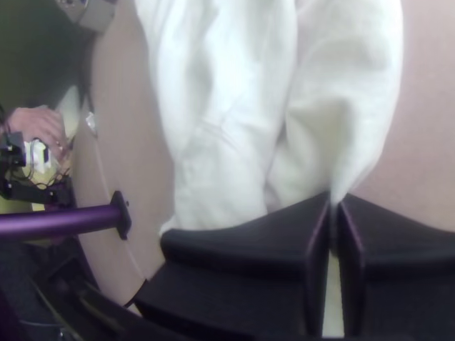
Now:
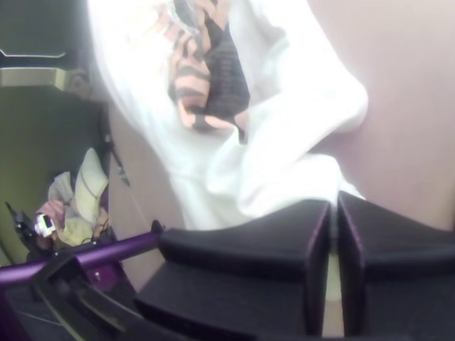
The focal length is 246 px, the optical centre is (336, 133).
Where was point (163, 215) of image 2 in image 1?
[129, 187]
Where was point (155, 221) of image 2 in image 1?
[117, 193]
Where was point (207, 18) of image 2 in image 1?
out of view
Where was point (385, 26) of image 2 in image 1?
out of view
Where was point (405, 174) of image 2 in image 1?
out of view
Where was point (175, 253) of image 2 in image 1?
on the gripper
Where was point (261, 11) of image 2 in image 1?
out of view
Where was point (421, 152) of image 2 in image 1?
out of view
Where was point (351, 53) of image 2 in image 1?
out of view
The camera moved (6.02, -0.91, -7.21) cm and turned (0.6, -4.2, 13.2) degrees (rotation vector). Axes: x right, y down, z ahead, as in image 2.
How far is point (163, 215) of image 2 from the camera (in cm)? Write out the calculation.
In image 1: (129, 187)
Lens distortion: too large to triangulate
Depth ~ 27.2 cm
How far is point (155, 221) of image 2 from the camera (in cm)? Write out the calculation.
In image 1: (117, 193)
Lens distortion: too large to triangulate
Depth ~ 28.1 cm
